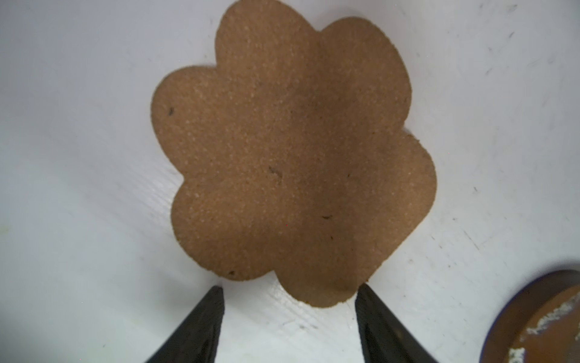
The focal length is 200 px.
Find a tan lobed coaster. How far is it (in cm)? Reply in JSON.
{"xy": [309, 187], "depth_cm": 8.9}
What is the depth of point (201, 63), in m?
0.080
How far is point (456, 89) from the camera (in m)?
0.100
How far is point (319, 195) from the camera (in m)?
0.091
